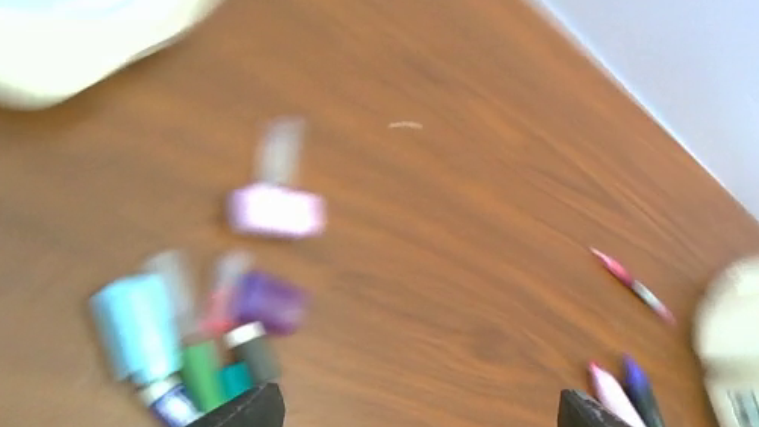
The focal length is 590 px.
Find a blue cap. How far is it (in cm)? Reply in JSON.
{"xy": [132, 309], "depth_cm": 24.7}
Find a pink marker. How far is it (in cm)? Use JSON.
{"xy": [611, 389], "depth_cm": 48.3}
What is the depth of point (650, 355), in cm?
55.7
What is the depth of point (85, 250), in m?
0.255
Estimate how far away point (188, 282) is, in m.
0.282
